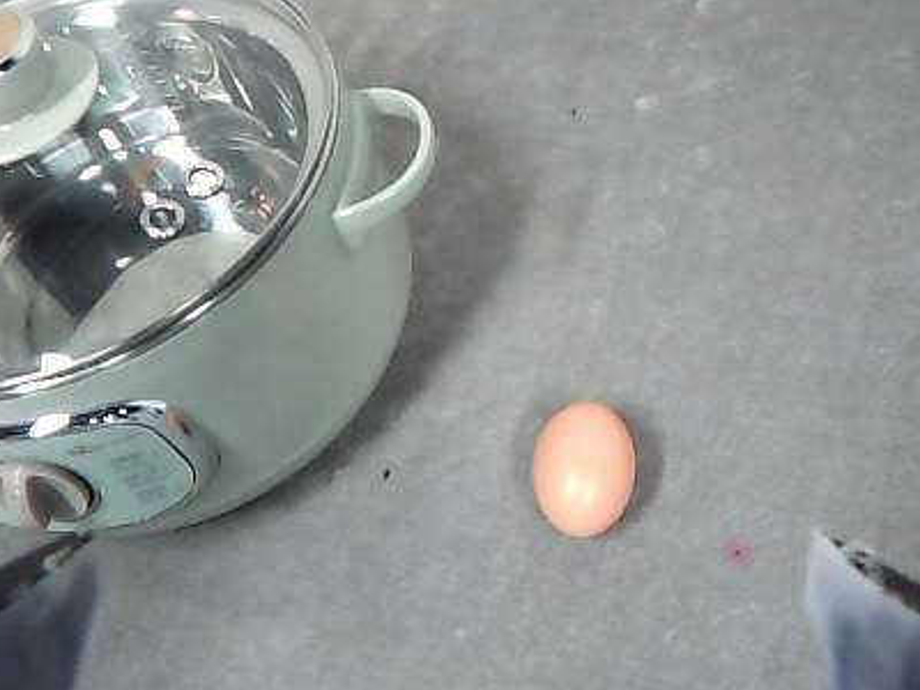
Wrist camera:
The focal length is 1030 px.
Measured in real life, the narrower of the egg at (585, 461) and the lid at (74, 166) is the egg.
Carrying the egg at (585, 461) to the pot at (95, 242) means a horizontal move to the left in the frame.
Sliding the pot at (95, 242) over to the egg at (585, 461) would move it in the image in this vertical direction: down.
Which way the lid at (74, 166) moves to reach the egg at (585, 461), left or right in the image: right.
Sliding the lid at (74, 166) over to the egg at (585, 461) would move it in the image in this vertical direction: down.
